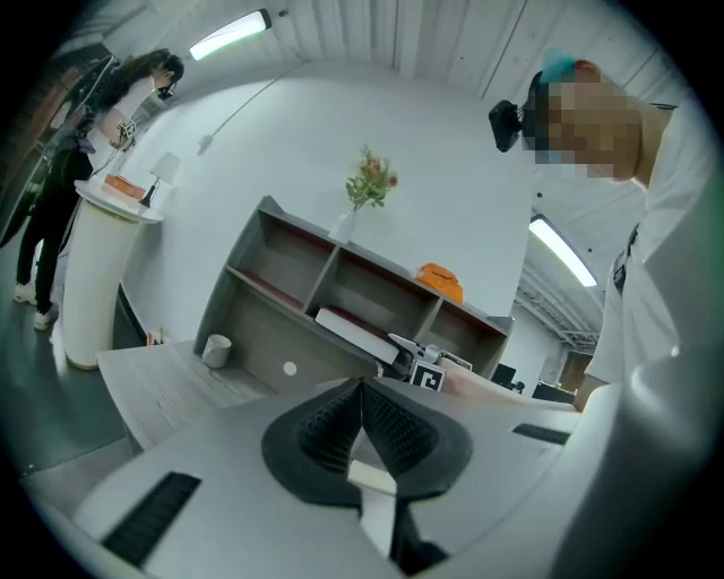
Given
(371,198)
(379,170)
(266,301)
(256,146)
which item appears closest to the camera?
(379,170)

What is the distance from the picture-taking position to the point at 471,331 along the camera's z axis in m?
0.545

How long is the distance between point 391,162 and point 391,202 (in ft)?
0.741

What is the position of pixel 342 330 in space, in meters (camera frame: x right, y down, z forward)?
(-0.052, 0.099, 0.421)

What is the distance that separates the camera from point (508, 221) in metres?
0.598

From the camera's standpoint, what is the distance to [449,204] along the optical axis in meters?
0.611

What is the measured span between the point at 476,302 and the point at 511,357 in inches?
139.74

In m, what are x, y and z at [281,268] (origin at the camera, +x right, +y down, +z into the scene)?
(-0.306, -0.086, 0.602)

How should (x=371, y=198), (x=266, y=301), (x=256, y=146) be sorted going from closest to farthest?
1. (x=371, y=198)
2. (x=266, y=301)
3. (x=256, y=146)

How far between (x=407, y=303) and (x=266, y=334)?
0.527 metres

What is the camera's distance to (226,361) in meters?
0.541

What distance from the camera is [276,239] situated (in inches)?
24.11

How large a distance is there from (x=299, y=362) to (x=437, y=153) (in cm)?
108.5

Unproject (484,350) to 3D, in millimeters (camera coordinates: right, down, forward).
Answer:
(416, 200, 493)

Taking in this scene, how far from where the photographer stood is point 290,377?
1.851ft

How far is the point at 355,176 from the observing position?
471 millimetres

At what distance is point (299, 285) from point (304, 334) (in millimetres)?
175

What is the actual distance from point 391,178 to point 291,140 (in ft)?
2.284

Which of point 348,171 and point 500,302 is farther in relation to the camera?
point 348,171

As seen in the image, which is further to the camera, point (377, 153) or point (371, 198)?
point (377, 153)

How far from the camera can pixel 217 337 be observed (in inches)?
19.91

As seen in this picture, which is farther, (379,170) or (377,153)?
(377,153)

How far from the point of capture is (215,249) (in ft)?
2.092
